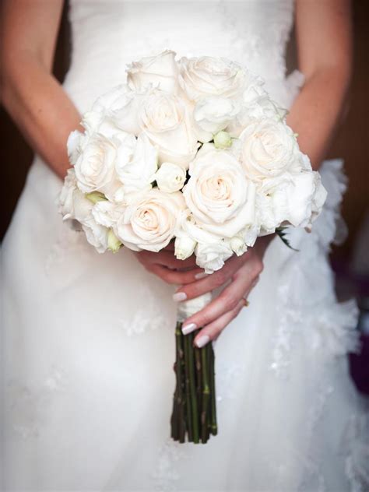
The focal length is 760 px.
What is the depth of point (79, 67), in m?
0.85
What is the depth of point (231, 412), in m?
0.78
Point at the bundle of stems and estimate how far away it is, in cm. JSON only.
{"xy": [194, 391], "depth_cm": 72.5}
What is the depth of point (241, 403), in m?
0.78
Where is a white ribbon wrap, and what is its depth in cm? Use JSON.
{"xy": [192, 306], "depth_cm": 73.4}
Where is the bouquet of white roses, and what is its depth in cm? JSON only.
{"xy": [187, 184], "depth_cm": 62.8}
